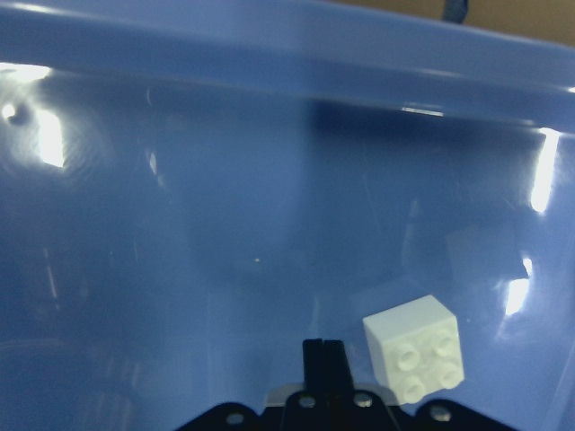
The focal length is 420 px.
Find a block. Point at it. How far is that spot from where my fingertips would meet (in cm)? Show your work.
Where the fingertips would meet: at (322, 366), depth ≈ 16.0 cm
Block: at (414, 336), depth ≈ 16.1 cm
Forward = object depth - fingertip depth = 16.1 - 16.0 = 0.1 cm
Right of the fingertips ≈ 3.6 cm
Down from the fingertips ≈ -1.2 cm
Total distance = sqrt(forward^2 + right^2 + down^2) = sqrt(0.1^2 + 3.6^2 + (-1.2)^2) = 3.8 cm
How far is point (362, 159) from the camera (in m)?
0.154
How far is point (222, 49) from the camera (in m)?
0.110
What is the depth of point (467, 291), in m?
0.184
